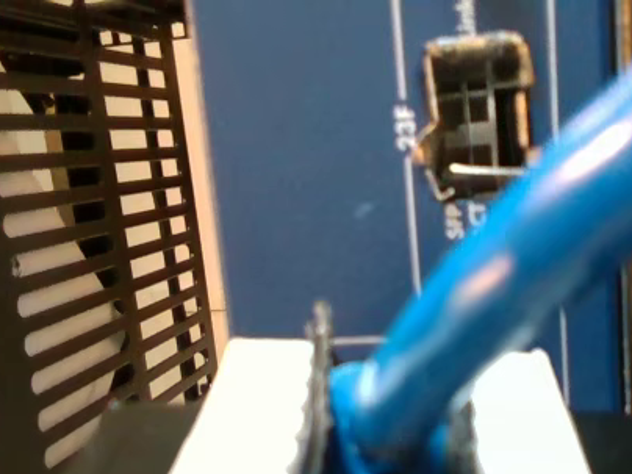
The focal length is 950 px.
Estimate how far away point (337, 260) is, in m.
0.105
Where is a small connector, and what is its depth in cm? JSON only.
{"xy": [477, 111], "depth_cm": 9.9}
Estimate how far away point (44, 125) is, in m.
0.354
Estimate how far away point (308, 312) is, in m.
0.107
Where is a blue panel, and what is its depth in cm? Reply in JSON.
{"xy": [294, 174], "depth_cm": 10.3}
